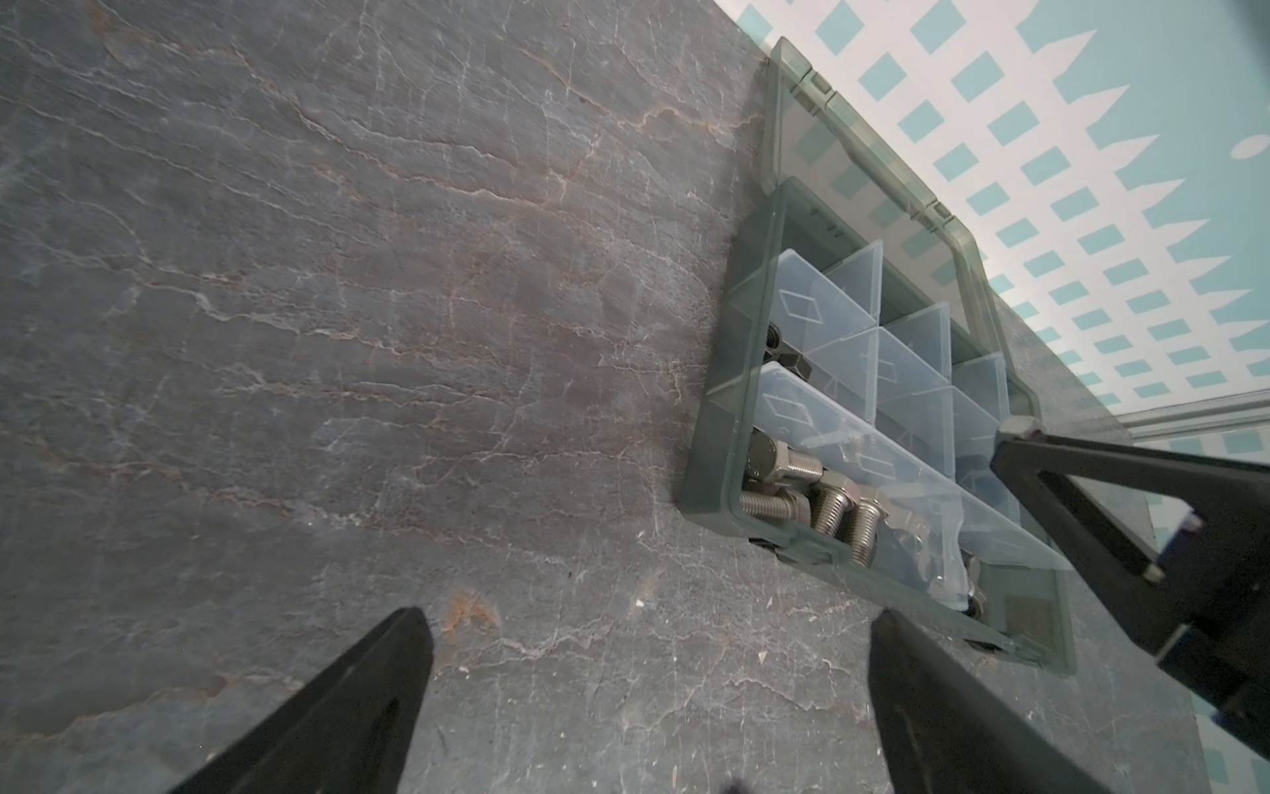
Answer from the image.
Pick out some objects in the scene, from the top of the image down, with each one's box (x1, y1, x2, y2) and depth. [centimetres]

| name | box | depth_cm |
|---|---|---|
| dark metal nut | [776, 352, 812, 381] | 26.2 |
| silver metal bolt | [746, 431, 824, 483] | 23.3 |
| silver metal bolt | [812, 487, 855, 537] | 25.6 |
| silver metal bolt | [740, 488, 812, 525] | 23.3 |
| silver metal bolt | [845, 499, 887, 567] | 26.3 |

